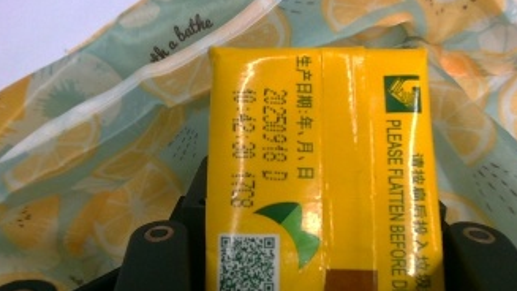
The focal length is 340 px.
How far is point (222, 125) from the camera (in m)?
0.072
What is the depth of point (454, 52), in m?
0.157
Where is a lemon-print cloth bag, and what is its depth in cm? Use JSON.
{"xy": [65, 162], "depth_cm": 10.6}
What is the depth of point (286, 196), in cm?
7.0
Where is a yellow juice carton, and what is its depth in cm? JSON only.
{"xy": [326, 272], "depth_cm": 6.7}
